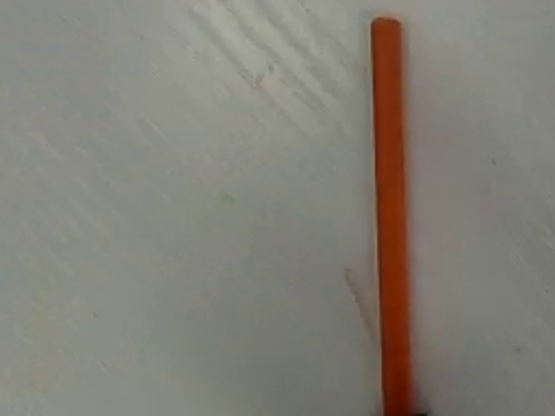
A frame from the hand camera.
the thin orange stick at [389, 215] z distance from camera: 0.134 meters
depth to pixel [434, 245]: 0.134 meters
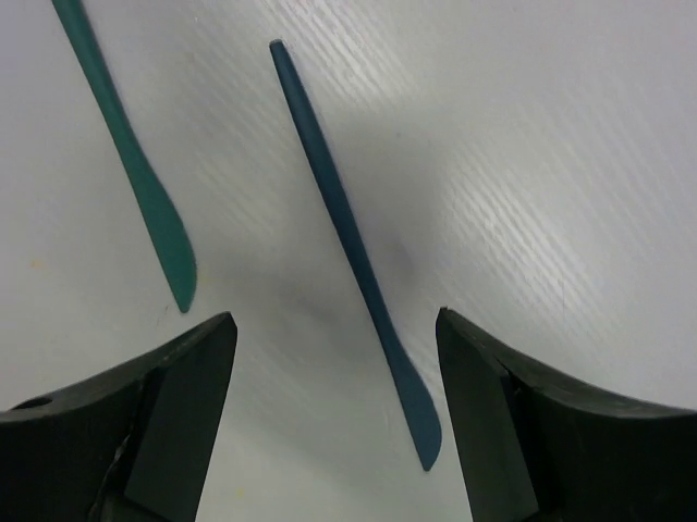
pixel [265, 488] z distance from camera: 0.206 meters
depth to the dark blue utensil at [346, 233]: 0.162 meters
